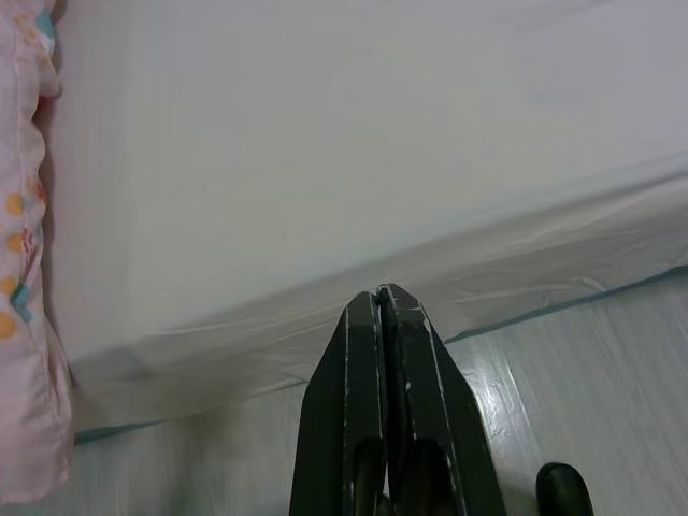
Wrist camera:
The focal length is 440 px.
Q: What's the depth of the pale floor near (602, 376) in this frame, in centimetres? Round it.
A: Approximately 69 cm.
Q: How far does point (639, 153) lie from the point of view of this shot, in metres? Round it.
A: Estimated at 0.34 m.
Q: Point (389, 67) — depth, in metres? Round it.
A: Somewhere near 0.39 m.
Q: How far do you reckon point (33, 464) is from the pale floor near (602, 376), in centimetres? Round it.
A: I'd say 72 cm.
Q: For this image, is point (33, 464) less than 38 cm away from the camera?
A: Yep.
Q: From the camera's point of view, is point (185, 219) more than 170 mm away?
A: Yep.
